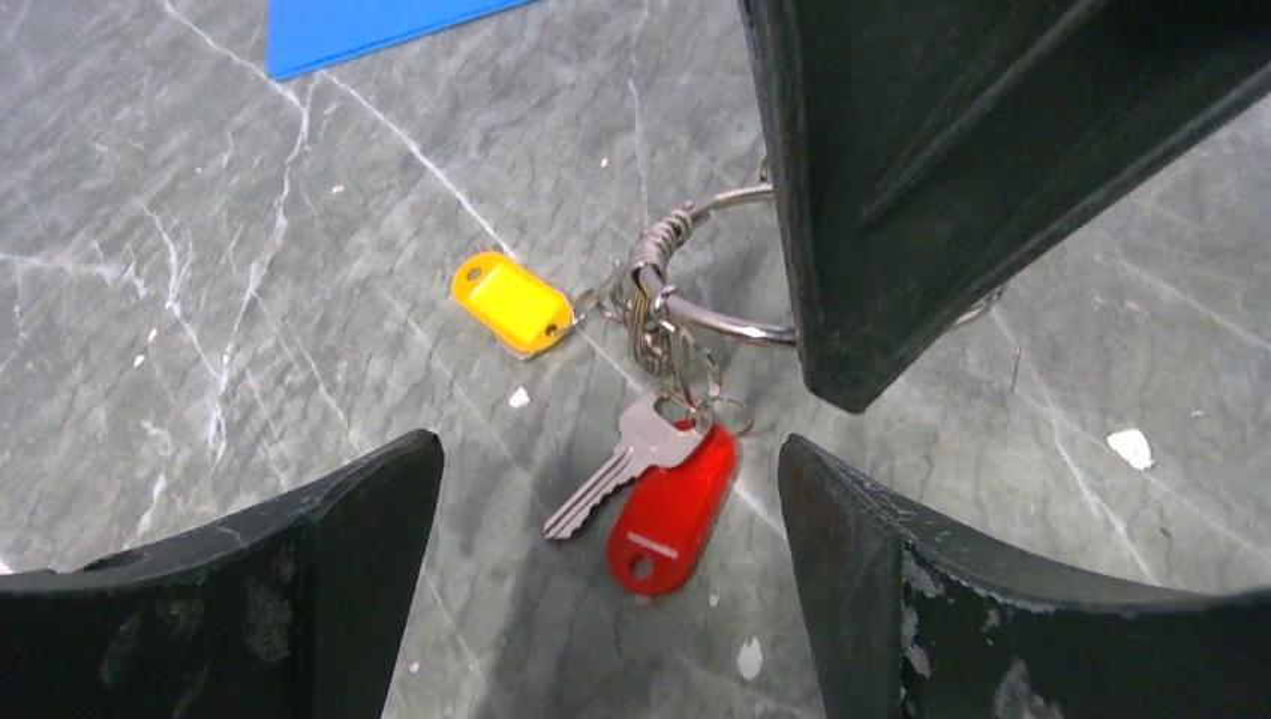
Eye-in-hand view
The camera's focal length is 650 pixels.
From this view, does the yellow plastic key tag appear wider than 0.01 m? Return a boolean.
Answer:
True
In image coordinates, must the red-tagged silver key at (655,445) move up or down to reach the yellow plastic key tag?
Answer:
up
